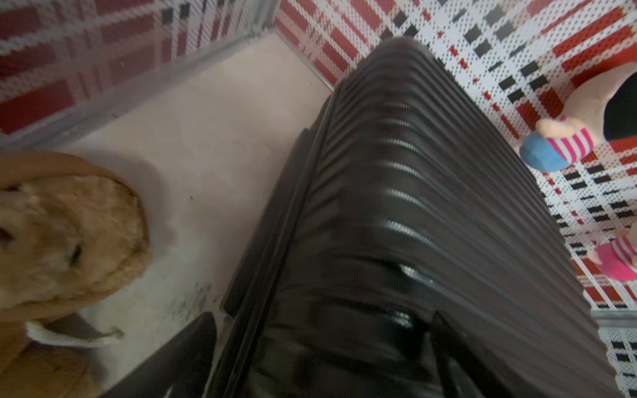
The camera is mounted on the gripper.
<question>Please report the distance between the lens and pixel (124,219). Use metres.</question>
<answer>0.166 metres</answer>
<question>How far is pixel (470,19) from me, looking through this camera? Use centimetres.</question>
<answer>38.0 centimetres</answer>
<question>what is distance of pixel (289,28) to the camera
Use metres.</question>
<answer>0.504 metres</answer>
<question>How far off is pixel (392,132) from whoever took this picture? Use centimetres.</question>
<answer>15.0 centimetres</answer>
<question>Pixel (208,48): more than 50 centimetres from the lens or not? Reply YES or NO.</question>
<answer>NO</answer>
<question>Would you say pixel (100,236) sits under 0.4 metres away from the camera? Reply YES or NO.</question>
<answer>YES</answer>
